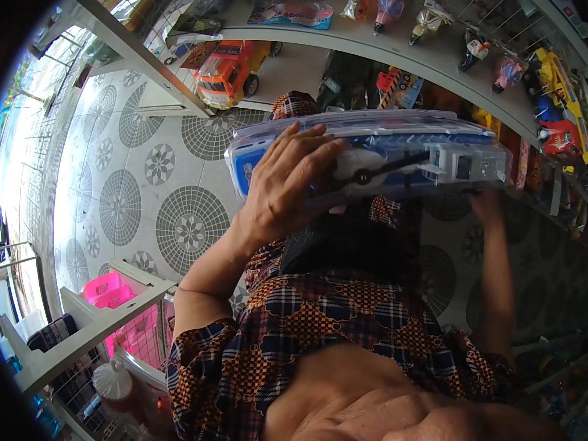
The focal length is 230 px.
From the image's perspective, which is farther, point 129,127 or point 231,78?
point 129,127

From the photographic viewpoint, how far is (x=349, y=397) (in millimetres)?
140

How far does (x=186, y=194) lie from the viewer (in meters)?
0.855

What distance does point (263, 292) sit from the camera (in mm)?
260

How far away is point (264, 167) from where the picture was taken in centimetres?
21.6

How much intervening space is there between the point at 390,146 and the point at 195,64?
57.4cm

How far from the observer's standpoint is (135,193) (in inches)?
34.27

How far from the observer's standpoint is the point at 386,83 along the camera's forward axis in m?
0.495

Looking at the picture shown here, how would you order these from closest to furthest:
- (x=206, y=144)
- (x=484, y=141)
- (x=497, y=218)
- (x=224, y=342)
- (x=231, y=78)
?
(x=224, y=342) → (x=484, y=141) → (x=497, y=218) → (x=231, y=78) → (x=206, y=144)

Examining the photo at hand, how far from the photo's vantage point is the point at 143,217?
870mm

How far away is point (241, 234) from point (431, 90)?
78.6cm

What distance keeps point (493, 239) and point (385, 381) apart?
0.328 m

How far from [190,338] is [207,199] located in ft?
2.338

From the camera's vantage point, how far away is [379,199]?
0.418 meters

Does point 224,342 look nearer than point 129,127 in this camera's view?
Yes

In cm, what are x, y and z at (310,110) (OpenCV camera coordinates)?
(2.5, -20.4, 38.6)

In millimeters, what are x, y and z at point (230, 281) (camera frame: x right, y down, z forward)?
(-96, 89, 318)

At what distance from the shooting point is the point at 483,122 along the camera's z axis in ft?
1.658

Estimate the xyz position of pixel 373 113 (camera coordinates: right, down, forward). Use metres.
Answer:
(0.120, -0.170, 0.311)

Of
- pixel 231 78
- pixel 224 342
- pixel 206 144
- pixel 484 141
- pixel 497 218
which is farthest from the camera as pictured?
pixel 206 144

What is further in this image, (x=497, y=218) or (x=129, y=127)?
(x=129, y=127)

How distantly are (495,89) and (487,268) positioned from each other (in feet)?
1.383

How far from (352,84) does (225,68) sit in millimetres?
381
